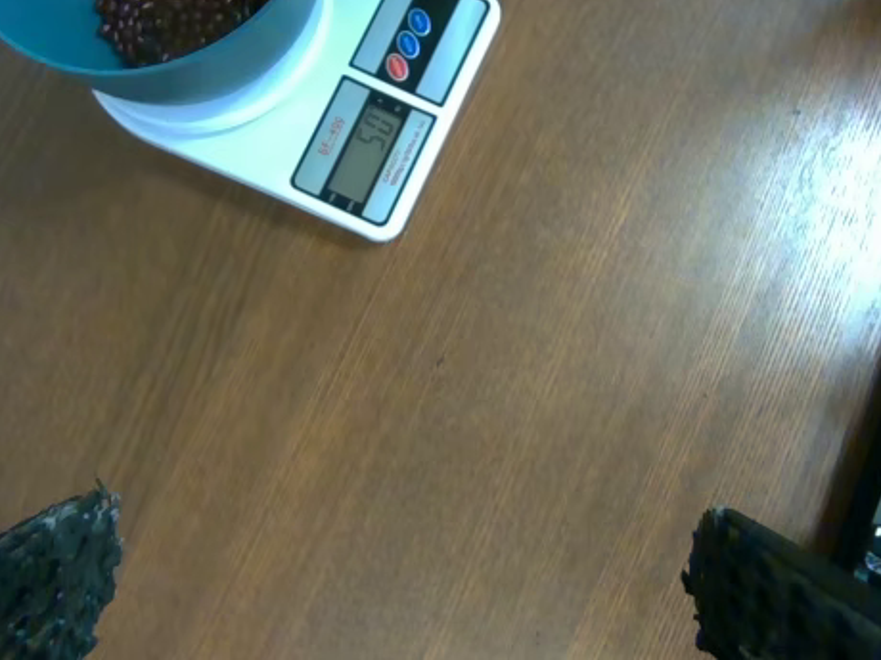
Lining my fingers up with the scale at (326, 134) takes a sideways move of 5cm to the left.
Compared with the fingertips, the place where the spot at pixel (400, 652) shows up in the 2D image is lower.
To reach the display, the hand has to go left.
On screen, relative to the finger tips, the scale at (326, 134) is higher.
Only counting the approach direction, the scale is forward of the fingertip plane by 27cm.
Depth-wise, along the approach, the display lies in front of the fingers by 27cm.
